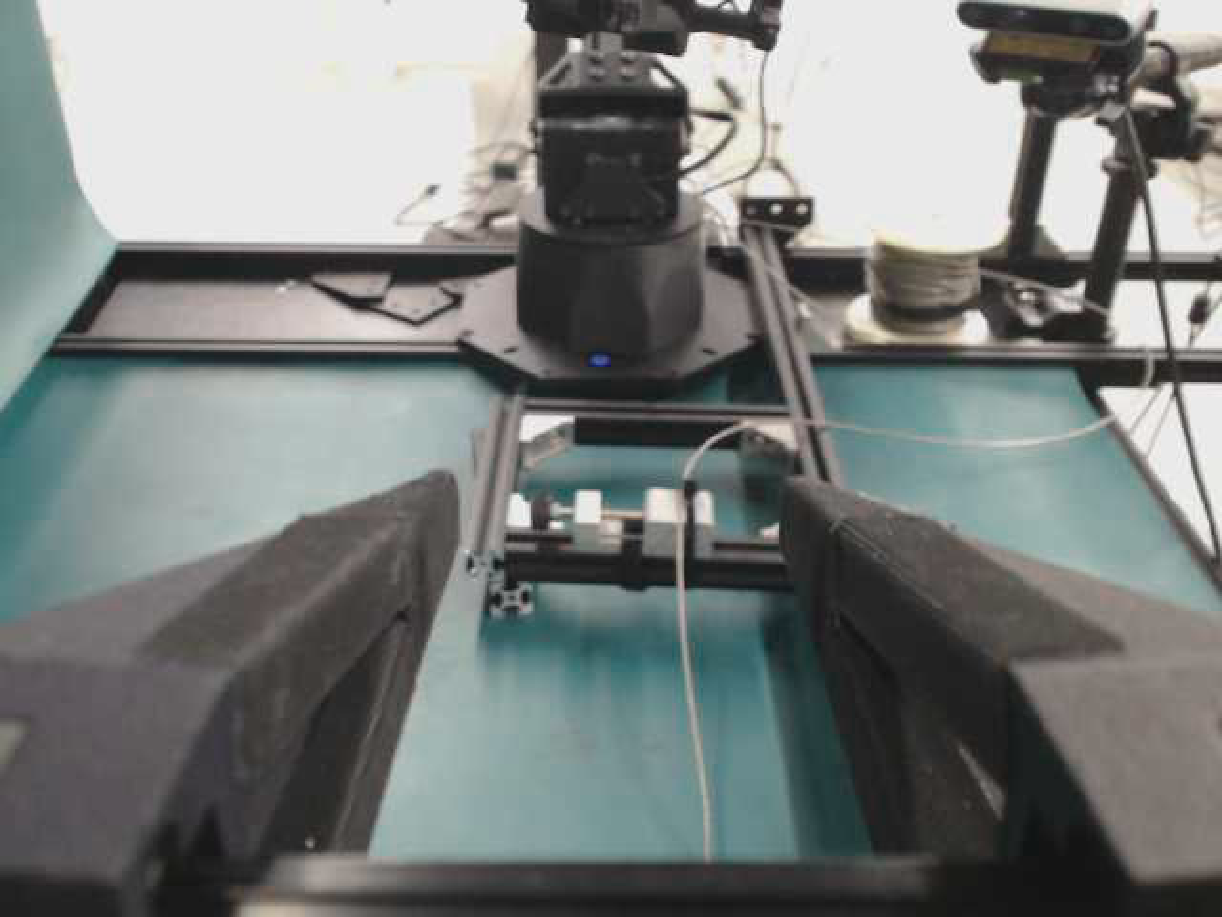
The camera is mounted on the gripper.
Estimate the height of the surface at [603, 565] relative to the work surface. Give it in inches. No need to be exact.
Approximately 1 in.
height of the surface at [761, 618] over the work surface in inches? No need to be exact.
Approximately 0 in.
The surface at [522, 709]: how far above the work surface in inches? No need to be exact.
Approximately 0 in.
